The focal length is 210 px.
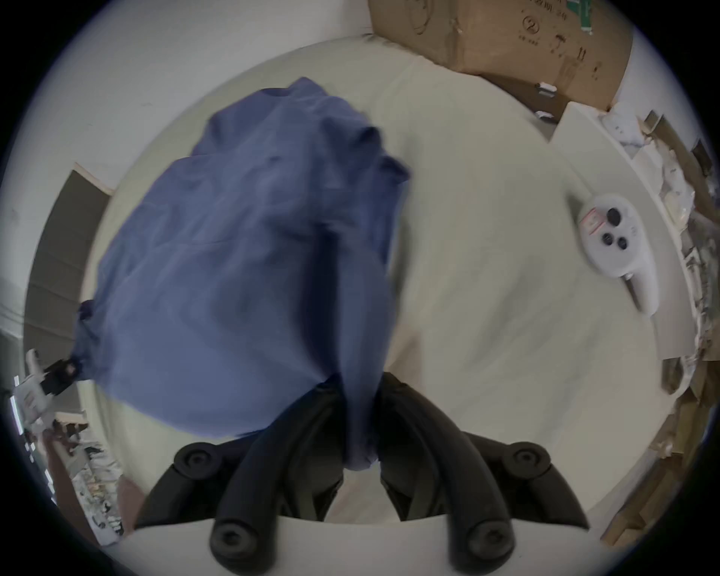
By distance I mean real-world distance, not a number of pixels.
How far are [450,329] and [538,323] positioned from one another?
0.198 feet

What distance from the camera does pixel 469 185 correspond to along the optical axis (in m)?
0.128

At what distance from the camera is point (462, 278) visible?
11.3 centimetres

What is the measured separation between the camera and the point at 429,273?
11.7cm

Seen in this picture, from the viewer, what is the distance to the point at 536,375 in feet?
0.300

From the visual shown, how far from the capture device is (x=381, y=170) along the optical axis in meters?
0.151

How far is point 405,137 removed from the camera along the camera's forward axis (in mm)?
149

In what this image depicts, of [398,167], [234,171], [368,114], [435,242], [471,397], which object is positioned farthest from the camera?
[234,171]

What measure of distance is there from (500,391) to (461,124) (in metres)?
0.223

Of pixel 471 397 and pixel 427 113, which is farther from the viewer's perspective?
pixel 427 113

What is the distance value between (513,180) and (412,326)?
141mm

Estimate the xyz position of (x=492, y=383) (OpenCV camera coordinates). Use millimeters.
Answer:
(74, 53, 96)

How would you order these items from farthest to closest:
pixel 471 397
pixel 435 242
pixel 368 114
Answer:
pixel 368 114, pixel 435 242, pixel 471 397

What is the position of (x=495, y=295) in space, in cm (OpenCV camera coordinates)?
(7.9, 0.4, 10.8)

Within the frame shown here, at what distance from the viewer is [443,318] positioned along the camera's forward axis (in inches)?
4.32

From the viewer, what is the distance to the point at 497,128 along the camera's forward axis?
144mm

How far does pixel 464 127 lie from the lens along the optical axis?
0.482 feet

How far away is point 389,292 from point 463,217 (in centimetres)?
6.9

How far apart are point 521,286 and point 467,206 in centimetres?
6.3

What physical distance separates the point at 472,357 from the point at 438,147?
6.22 inches

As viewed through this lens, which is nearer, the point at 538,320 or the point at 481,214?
the point at 538,320

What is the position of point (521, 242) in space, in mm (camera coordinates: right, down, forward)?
(107, -31, 113)
